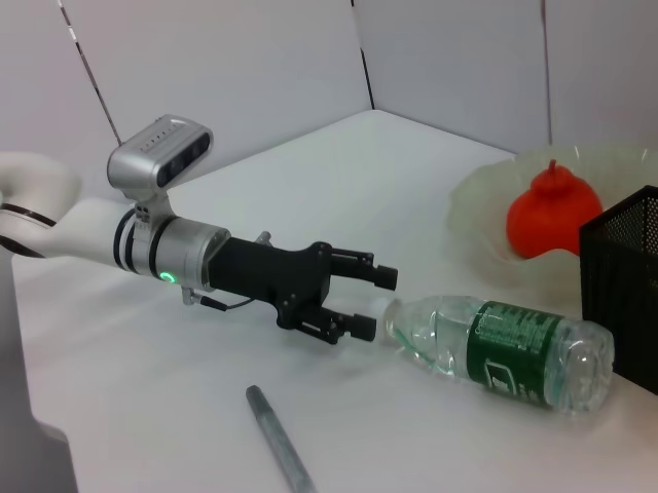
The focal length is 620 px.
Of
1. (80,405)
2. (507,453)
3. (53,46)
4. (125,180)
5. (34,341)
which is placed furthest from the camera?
(53,46)

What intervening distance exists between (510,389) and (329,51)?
27.18 inches

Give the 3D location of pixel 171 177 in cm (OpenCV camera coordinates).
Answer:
(-12.5, -5.4, 47.5)

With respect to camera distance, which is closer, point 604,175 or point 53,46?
point 604,175

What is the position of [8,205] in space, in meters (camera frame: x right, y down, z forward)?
(-0.272, -0.035, 0.523)

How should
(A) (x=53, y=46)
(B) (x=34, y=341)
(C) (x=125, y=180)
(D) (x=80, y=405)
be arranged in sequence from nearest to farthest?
(C) (x=125, y=180) → (D) (x=80, y=405) → (B) (x=34, y=341) → (A) (x=53, y=46)

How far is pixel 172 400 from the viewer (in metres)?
0.520

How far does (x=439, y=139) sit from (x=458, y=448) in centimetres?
53.6

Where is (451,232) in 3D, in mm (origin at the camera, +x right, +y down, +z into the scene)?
(110, -15, 589)

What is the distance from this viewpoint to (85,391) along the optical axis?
556 mm

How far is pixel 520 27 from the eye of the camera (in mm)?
668

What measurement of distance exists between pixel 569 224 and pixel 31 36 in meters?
0.670

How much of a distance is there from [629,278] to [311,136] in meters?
0.677

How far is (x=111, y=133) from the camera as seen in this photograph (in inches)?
34.42

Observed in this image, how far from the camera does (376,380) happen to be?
1.594 feet

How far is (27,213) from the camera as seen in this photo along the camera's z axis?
0.523 m

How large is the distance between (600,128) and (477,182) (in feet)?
0.447

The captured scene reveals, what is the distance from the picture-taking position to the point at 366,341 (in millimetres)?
528

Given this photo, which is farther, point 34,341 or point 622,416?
point 34,341

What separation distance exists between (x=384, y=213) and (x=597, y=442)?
14.87 inches

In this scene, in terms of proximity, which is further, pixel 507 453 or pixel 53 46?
pixel 53 46

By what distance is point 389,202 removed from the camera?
2.421ft

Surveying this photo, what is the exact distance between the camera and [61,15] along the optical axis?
2.570 feet
